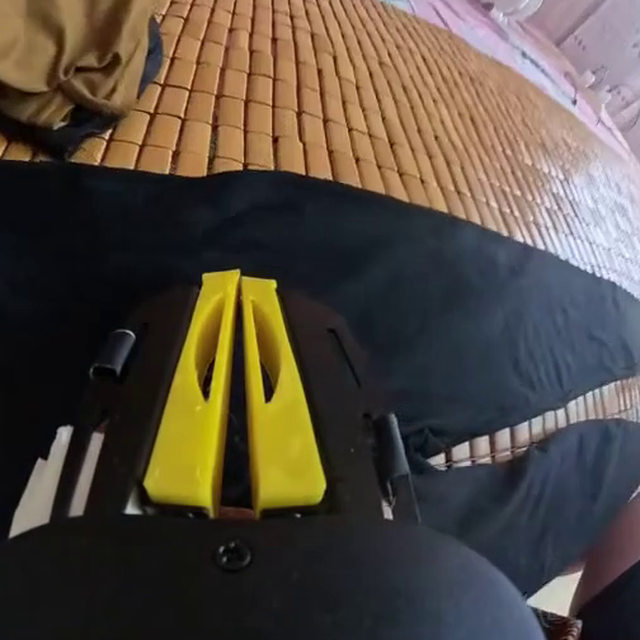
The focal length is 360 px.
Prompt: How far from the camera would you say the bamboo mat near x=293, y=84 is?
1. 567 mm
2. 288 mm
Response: 2

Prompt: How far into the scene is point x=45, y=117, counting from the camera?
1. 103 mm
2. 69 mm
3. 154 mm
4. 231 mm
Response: 3

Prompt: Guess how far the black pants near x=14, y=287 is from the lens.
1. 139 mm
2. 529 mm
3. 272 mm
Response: 1

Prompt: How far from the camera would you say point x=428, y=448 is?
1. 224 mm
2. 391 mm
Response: 1

